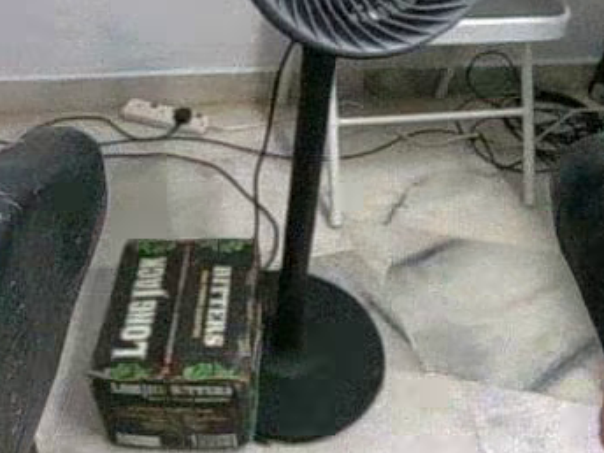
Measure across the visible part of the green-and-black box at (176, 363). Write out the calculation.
Physical size ≈ 26.0 cm
Opposite edges: (176, 239), (176, 448)
Size in pixels = 448 − 239 = 209 px
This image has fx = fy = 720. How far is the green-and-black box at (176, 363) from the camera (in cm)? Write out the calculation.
Distance = focal length × physical size / size in pixels = 720 × 26.0 / 209 = 89.6 cm
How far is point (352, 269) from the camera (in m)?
1.16
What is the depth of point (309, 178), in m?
0.85
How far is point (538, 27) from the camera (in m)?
1.14
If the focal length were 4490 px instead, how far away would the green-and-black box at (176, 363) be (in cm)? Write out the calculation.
Distance = focal length × physical size / size in pixels = 4490 × 26.0 / 209 = 558.6 cm
